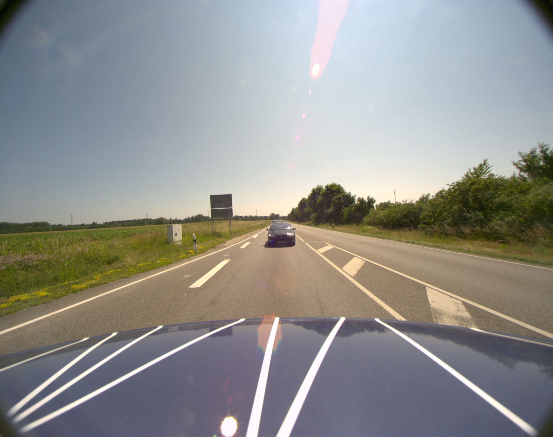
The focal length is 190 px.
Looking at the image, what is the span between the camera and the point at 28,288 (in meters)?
5.28

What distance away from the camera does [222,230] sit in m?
21.9

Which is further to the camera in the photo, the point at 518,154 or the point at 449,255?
the point at 518,154

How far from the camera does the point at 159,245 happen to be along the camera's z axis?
10.9 m

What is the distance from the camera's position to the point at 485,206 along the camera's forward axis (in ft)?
41.1

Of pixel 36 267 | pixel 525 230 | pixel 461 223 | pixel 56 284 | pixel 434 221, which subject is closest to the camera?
pixel 56 284

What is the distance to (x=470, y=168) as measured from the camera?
2043 cm

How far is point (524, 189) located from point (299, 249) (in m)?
15.3

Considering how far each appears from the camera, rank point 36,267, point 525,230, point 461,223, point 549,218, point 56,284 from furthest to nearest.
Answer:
point 461,223, point 525,230, point 549,218, point 36,267, point 56,284

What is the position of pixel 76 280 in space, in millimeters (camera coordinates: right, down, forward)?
(-6499, 1923, 6289)

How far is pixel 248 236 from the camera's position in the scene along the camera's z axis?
2116cm

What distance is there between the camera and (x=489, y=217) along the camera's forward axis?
11902mm

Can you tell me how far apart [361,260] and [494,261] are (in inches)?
173

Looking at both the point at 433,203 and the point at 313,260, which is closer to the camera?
the point at 313,260

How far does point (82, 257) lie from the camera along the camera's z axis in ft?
28.9

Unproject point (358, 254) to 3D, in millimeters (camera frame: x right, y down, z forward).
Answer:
(3595, 1506, 8618)

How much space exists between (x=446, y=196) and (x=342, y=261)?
13.4m

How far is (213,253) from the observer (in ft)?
35.8

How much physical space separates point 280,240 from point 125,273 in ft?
23.1

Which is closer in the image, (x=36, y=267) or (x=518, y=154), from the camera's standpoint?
(x=36, y=267)

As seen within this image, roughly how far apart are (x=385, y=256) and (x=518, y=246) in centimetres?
735

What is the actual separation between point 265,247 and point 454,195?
13.5 m

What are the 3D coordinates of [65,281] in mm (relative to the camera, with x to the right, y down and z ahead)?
(-6550, 1864, 5991)
